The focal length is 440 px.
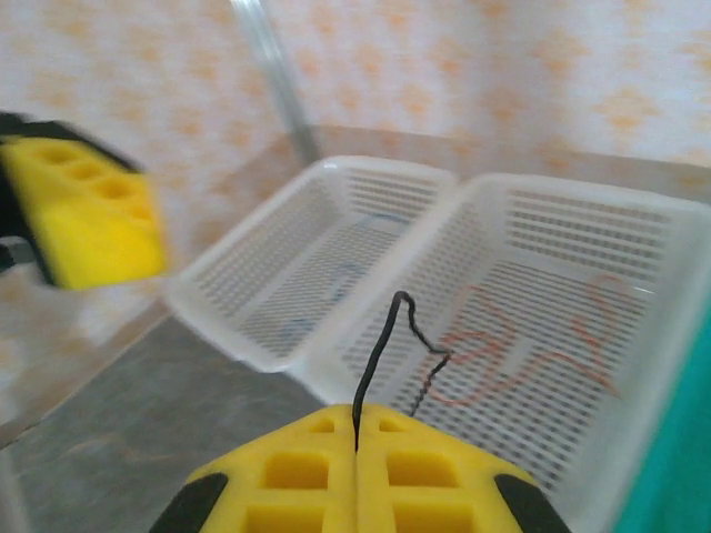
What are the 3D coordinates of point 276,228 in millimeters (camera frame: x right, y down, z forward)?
(-127, -53, 661)

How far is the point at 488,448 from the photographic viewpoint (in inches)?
15.61

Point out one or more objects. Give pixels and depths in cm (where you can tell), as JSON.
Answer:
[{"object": "thin black cable", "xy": [374, 358]}, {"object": "perforated white basket", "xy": [578, 197], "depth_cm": 47.1}]

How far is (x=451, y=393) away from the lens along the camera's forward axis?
1.466ft

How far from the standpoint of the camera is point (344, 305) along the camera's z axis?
444 millimetres

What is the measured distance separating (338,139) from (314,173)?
168 mm

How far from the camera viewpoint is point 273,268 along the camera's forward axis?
66.4 centimetres

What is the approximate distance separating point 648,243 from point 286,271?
18.59 inches

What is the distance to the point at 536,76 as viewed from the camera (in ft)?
1.631

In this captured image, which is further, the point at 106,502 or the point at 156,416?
the point at 156,416

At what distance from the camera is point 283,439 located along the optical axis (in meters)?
0.074

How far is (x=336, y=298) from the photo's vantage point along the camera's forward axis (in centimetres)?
60.4

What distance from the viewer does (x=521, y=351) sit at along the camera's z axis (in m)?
0.458

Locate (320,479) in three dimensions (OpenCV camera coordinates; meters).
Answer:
(-0.007, 0.036, 0.072)

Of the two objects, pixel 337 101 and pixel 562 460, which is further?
pixel 337 101

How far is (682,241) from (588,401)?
0.178 m

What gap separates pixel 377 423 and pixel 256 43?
0.807m

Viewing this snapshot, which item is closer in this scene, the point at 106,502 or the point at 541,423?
the point at 541,423
